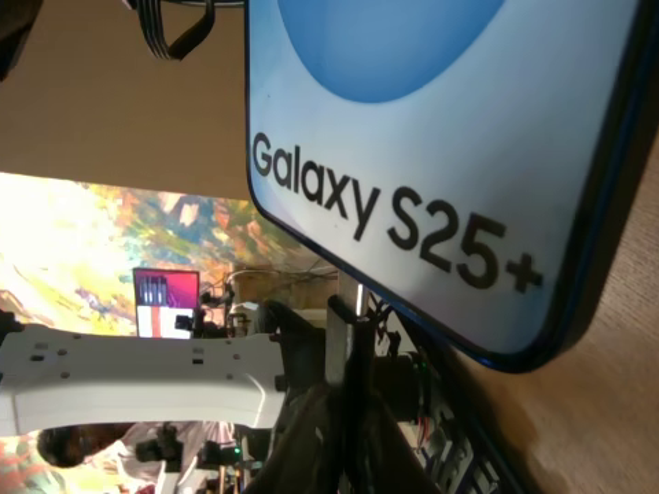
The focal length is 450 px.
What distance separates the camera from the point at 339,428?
0.085 m

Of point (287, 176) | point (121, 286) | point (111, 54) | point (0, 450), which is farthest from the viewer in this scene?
point (0, 450)

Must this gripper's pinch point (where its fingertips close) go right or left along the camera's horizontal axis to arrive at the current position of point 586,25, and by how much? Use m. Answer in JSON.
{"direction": "right", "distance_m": 0.019}

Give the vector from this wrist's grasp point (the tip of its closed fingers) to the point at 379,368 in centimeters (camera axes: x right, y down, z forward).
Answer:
(4.2, 7.8, 31.7)

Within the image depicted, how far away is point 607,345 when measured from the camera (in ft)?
0.858

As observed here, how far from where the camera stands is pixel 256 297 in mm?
2462

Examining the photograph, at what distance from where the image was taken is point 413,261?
6.1 centimetres

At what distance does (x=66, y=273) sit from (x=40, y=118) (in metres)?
2.046

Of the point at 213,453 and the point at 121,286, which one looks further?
the point at 121,286

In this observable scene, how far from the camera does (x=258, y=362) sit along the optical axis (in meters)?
0.362

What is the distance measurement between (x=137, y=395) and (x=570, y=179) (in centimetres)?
34.3

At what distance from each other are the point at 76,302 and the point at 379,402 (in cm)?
288.0

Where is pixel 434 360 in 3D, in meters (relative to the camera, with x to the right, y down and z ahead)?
(0.100, 0.107, 0.416)

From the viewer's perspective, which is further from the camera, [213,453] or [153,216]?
[153,216]

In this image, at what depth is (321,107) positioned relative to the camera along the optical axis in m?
0.072

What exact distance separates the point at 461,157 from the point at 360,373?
0.174ft

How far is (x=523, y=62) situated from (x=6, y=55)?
23.9 cm

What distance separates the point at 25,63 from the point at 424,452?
77.6 centimetres

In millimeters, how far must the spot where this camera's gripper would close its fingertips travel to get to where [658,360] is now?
222

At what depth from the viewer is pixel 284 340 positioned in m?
0.386

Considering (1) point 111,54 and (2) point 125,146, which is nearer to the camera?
(1) point 111,54

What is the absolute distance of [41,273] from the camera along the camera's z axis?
246.8 centimetres

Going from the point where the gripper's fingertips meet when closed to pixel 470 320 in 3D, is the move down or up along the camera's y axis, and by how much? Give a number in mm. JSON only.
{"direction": "up", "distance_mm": 25}

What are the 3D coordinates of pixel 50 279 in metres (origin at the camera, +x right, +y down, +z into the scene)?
(-1.518, 0.176, 2.490)

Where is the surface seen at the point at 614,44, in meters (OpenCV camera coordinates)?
(0.025, -0.018, 0.037)

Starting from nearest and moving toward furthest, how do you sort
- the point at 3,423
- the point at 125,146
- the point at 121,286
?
the point at 3,423 < the point at 125,146 < the point at 121,286

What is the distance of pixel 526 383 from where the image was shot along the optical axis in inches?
12.75
